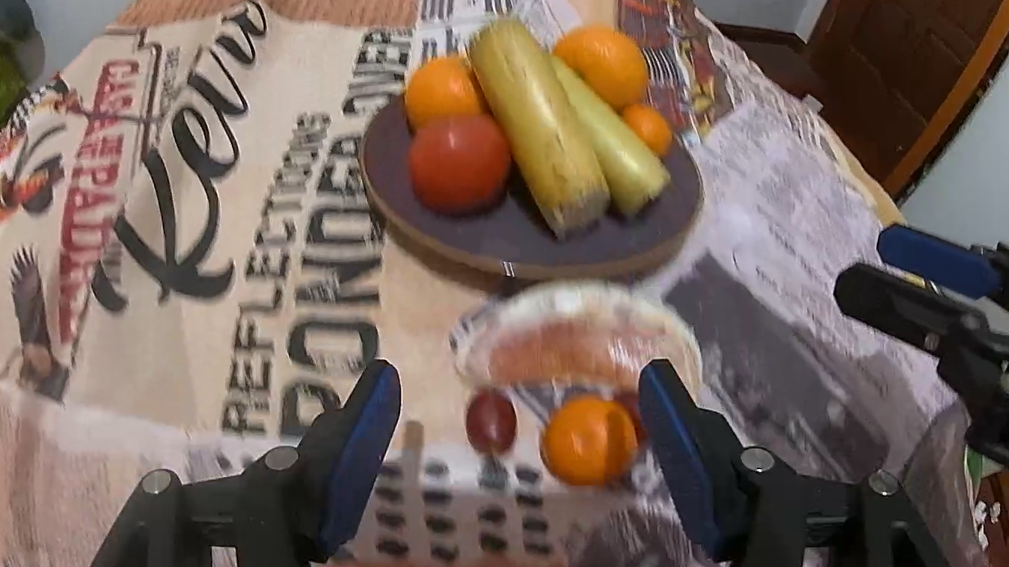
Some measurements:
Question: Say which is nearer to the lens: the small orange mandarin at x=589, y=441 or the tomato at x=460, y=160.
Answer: the small orange mandarin

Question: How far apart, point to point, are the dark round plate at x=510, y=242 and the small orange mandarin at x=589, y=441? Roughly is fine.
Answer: approximately 10 cm

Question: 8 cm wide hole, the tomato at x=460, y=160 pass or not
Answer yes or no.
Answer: yes

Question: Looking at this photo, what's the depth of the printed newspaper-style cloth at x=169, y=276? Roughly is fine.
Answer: approximately 19 cm

